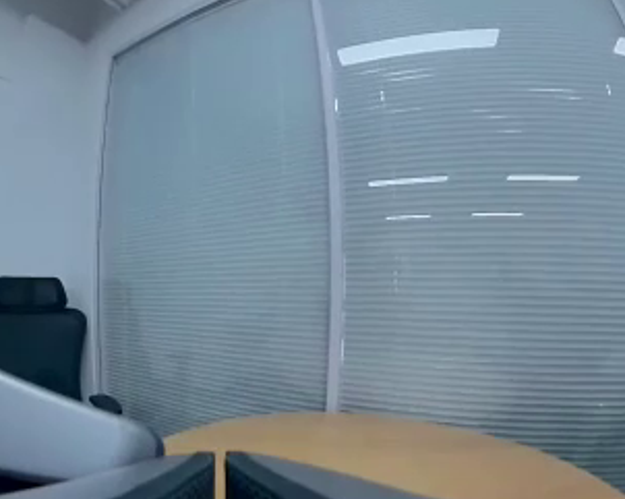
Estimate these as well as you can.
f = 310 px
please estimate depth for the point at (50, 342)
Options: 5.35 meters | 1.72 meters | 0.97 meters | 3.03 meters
0.97 meters
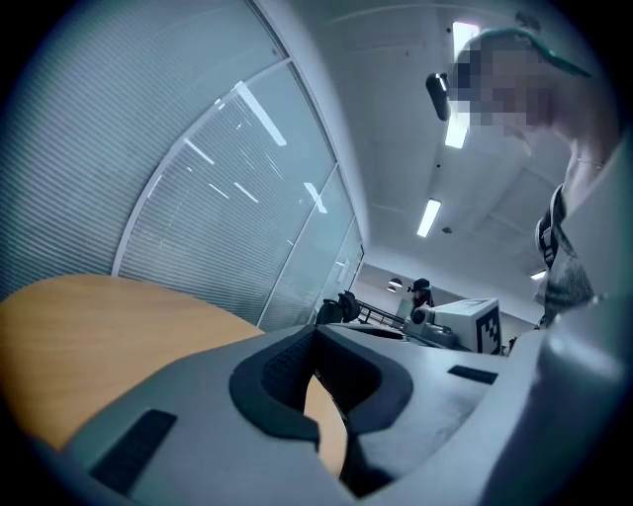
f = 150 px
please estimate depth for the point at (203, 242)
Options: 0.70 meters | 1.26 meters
0.70 meters
